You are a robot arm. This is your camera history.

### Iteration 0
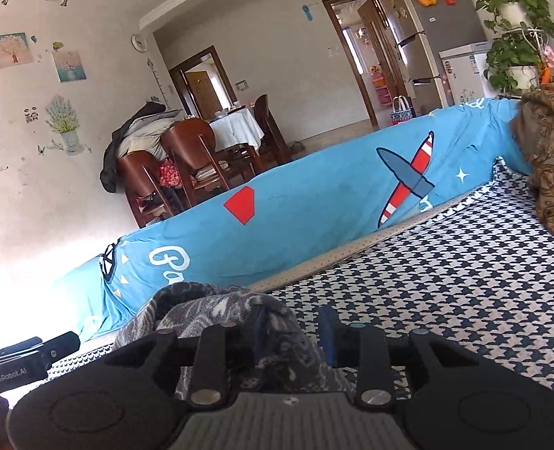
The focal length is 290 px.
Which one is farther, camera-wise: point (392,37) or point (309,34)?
Point (309,34).
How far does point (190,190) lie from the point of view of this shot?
1.88 m.

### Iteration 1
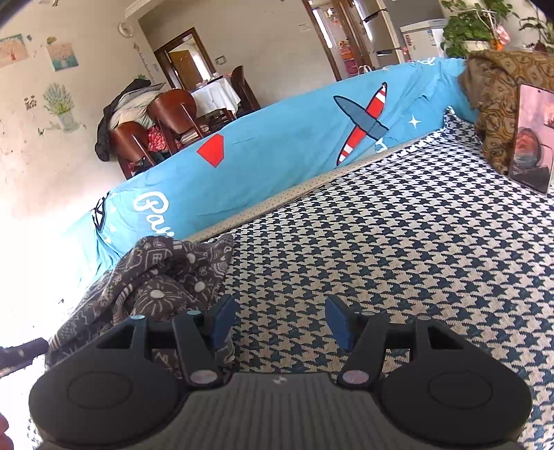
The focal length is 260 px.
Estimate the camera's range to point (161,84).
1.50 m.

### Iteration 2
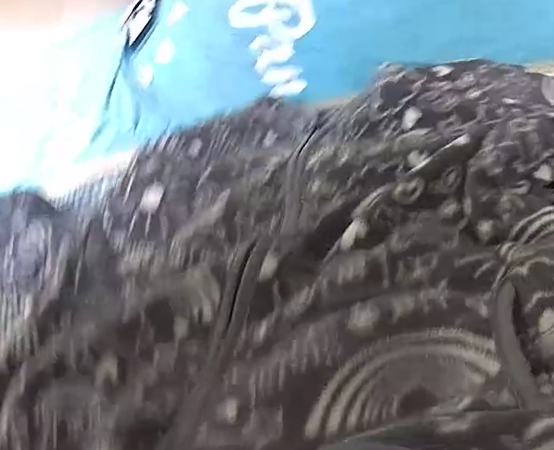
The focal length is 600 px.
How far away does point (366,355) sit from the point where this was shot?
0.23 m.
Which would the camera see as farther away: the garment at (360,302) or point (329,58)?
Point (329,58).
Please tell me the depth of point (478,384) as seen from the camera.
0.20 m.
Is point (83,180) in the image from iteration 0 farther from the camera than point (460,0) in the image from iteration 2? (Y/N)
Y.
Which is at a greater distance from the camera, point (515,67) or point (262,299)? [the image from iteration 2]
Point (515,67).
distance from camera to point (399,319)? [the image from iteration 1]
0.23 m.
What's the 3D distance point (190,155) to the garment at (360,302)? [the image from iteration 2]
0.26 m.
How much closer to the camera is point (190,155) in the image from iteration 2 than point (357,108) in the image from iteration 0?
3.36 m.
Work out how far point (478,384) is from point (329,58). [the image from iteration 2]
0.45 m.
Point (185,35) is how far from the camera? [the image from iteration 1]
3.04 m.
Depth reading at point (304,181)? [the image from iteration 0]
0.51 m.
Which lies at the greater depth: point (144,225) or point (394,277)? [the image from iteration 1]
Point (144,225).
